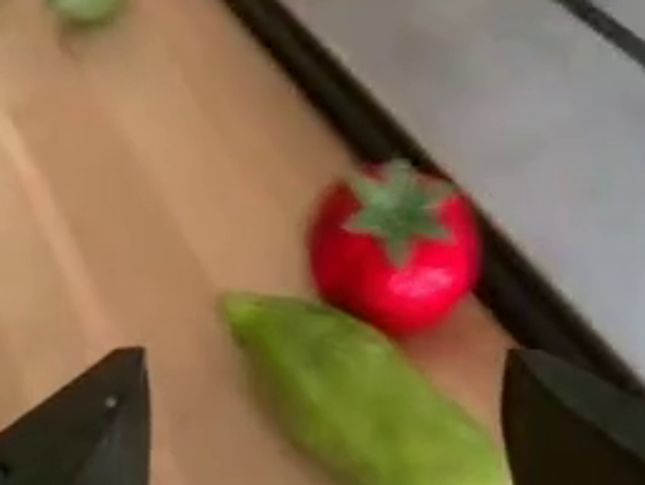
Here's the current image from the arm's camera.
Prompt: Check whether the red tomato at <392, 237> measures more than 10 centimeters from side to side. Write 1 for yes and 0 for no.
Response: 0

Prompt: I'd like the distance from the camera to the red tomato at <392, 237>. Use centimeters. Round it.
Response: I'd estimate 31 centimeters.

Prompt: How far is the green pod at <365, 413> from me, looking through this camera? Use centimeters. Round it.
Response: Roughly 28 centimeters from the viewpoint.

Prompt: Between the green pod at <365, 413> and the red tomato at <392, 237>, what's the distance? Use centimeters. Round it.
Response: Around 7 centimeters, point to point.

